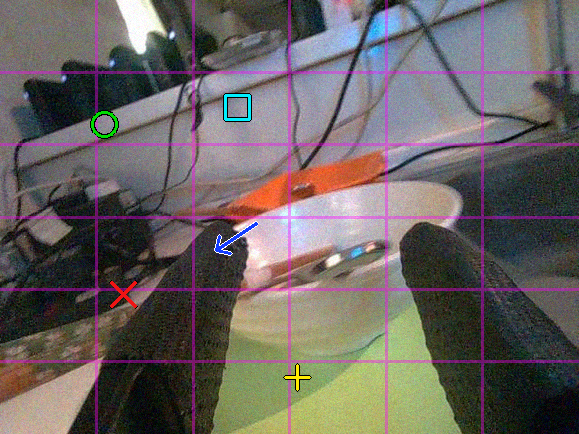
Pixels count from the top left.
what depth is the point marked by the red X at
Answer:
16.3 inches.
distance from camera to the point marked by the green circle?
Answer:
24.0 inches.
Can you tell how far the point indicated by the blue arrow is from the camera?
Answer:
3.4 inches.
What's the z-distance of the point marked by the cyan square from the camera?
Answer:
22.9 inches.
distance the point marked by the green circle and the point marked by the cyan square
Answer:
9.1 inches.
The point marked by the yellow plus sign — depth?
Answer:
7.1 inches.
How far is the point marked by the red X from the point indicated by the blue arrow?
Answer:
14.9 inches.
